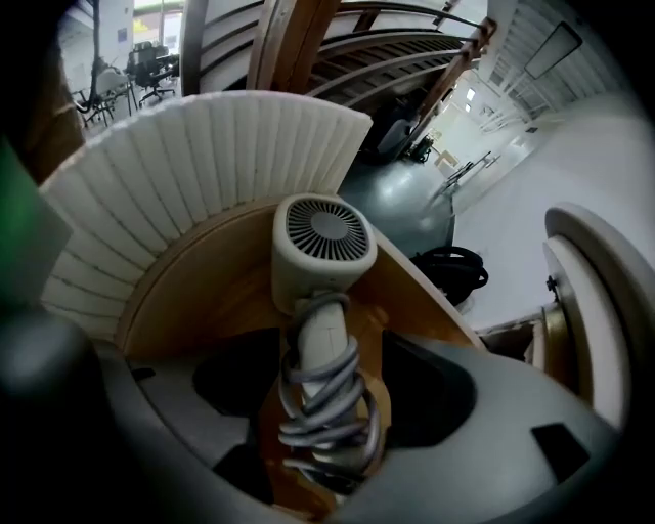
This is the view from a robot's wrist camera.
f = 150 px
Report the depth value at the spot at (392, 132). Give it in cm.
Somewhere near 124.2 cm.
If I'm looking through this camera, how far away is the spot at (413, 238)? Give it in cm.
Depth: 132.1 cm.
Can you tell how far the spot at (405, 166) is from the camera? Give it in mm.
Close to 2037 mm.
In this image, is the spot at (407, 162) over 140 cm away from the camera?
Yes.
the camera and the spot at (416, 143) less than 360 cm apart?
Yes.
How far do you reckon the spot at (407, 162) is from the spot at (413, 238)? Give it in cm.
About 173.2 cm.
